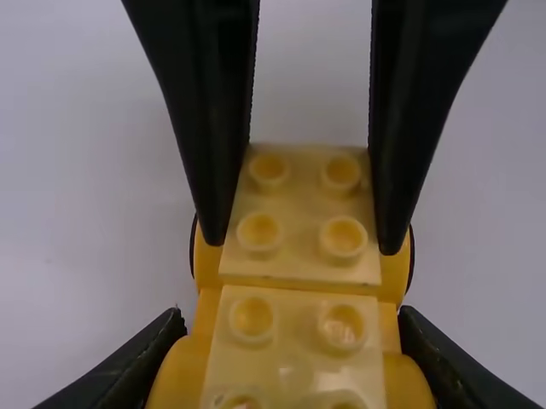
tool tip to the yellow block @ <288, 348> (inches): 1.5
